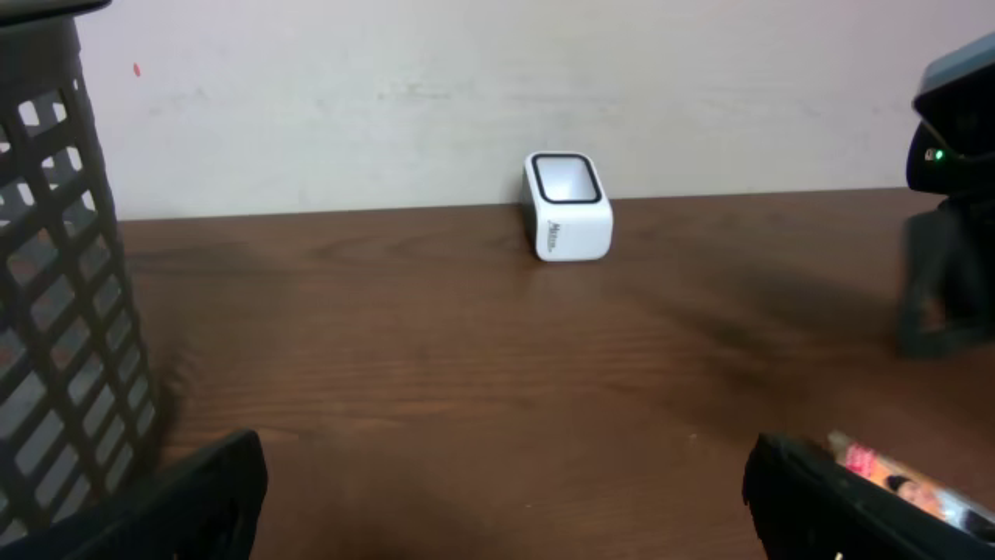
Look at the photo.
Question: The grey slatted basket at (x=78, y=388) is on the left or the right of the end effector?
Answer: Left.

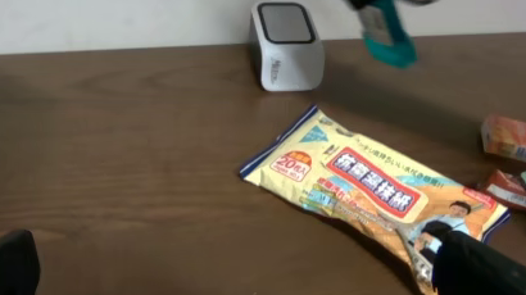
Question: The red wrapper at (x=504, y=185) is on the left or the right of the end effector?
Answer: Right.

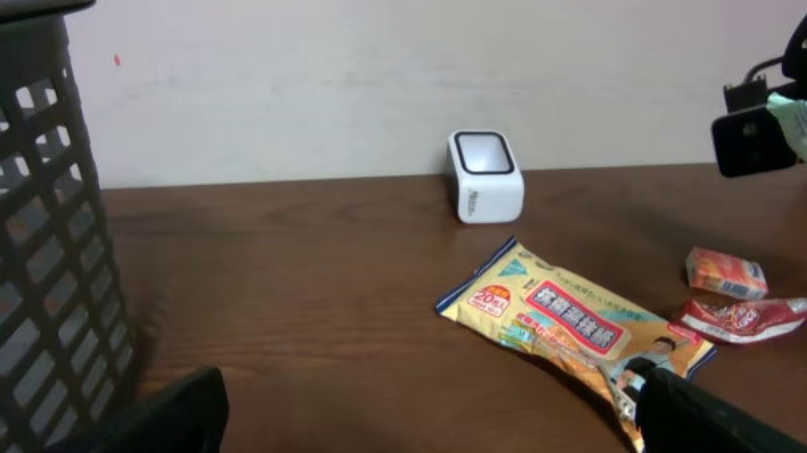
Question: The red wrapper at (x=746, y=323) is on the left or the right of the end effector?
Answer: Right.

